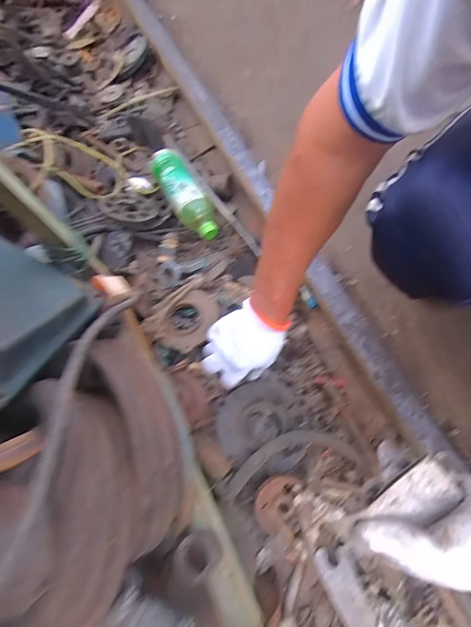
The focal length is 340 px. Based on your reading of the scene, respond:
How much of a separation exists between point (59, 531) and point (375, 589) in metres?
0.420

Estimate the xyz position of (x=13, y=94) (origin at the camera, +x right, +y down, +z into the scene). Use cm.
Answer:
(-45.5, -44.4, 72.2)

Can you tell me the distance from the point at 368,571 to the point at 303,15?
1.299 metres

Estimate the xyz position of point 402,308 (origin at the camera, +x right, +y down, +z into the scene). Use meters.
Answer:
(0.293, -0.006, 0.620)

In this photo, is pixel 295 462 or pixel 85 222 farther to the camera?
pixel 85 222

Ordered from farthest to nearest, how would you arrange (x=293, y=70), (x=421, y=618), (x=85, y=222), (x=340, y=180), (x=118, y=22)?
1. (x=118, y=22)
2. (x=293, y=70)
3. (x=85, y=222)
4. (x=421, y=618)
5. (x=340, y=180)

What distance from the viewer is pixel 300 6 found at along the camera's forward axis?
3.423ft

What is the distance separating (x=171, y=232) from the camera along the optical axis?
70.4 cm

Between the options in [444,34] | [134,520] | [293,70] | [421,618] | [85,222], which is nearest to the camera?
[444,34]

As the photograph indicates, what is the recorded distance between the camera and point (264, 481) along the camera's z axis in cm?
49.3

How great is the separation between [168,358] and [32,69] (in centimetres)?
86.2

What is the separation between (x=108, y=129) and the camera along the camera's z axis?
0.862m

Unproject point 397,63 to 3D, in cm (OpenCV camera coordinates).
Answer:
(11.5, -17.7, 26.3)

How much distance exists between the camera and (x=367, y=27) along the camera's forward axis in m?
0.274

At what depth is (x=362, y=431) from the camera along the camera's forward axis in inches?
20.24

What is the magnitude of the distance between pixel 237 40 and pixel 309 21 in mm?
199

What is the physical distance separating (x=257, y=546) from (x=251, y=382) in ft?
0.782

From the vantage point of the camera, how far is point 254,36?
3.443 feet

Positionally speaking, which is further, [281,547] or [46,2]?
[46,2]

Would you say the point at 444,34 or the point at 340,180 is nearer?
the point at 444,34

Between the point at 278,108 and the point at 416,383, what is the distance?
708 mm

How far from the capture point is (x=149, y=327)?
22.94 inches

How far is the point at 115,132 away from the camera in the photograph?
85.4 centimetres
